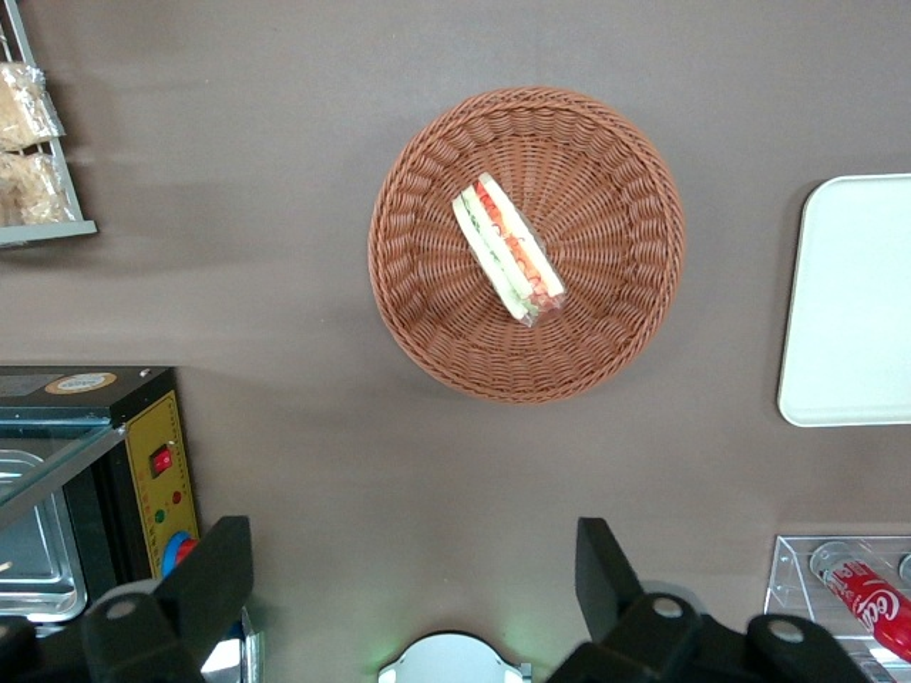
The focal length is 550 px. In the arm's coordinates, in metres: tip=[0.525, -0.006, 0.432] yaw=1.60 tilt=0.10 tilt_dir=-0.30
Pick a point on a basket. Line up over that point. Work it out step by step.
Basket: pixel (592, 185)
Where the gripper would land: (457, 294)
Error right in the image ≈ 0.132 m
Error up in the image ≈ 0.106 m
Image right, in the arm's axes = (cos(yaw), sin(yaw)) = (cos(1.60), sin(1.60)) = (-0.029, 1.000)
Image up, in the arm's axes = (-sin(yaw), cos(yaw)) = (-1.000, -0.029)
Move = error right × image right + error up × image up = 0.132 × (-0.029, 1.000) + 0.106 × (-1.000, -0.029) = (-0.110, 0.129) m
New position = tip + move = (0.525, -0.006) + (-0.110, 0.129) = (0.415, 0.123) m
Length of the move = √((-0.110)² + 0.129²) = 0.170 m
Already lined up (within 0.02 m)? 0.170 ≥ 0.02, so no
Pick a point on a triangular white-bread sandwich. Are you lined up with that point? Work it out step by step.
Triangular white-bread sandwich: pixel (470, 224)
Where the gripper would land: (457, 294)
Error right in the image ≈ 0.014 m
Error up in the image ≈ 0.073 m
Image right, in the arm's axes = (cos(yaw), sin(yaw)) = (cos(1.60), sin(1.60)) = (-0.029, 1.000)
Image up, in the arm's axes = (-sin(yaw), cos(yaw)) = (-1.000, -0.029)
Move = error right × image right + error up × image up = 0.014 × (-0.029, 1.000) + 0.073 × (-1.000, -0.029) = (-0.073, 0.012) m
New position = tip + move = (0.525, -0.006) + (-0.073, 0.012) = (0.452, 0.006) m
Length of the move = √((-0.073)² + 0.012²) = 0.074 m
Lined up (within 0.02 m)? 0.074 ≥ 0.02, so no
